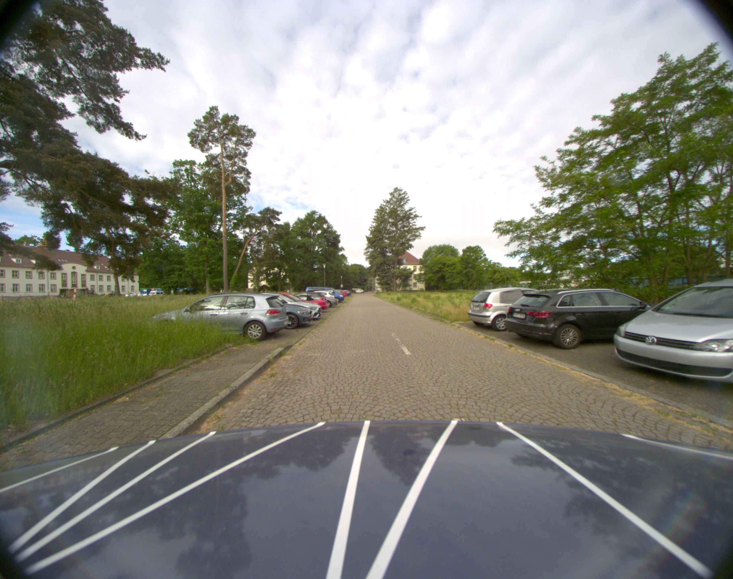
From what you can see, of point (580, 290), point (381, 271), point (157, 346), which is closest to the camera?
point (157, 346)

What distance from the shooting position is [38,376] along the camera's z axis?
3.11 metres

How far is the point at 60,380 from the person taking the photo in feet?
11.0

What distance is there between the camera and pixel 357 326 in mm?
11533

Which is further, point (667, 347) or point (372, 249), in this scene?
point (372, 249)

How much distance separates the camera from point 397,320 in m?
13.1

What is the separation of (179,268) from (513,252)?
78896 millimetres

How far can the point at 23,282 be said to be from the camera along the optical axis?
240 ft

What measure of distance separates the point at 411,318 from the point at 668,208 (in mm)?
10415

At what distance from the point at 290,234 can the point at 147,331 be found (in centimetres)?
5488

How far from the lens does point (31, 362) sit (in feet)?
10.6

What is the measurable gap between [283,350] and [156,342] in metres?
3.01

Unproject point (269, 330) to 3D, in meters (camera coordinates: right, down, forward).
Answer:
(-3.01, 1.15, 7.84)

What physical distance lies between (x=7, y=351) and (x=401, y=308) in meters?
18.9

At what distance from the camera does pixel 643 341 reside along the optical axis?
14.1 feet

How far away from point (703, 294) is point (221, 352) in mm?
9997

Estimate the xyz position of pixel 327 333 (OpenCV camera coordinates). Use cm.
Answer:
(-156, 160, 1001)

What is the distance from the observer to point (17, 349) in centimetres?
342

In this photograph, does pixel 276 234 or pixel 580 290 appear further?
pixel 276 234

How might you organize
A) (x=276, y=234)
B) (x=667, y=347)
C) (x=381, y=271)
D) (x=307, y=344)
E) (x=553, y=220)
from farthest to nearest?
(x=381, y=271) → (x=276, y=234) → (x=553, y=220) → (x=307, y=344) → (x=667, y=347)

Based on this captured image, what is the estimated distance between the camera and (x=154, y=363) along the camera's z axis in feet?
14.7

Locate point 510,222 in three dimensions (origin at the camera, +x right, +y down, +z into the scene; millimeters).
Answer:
(7582, -3708, 13707)

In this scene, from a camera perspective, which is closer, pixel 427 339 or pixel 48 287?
pixel 427 339
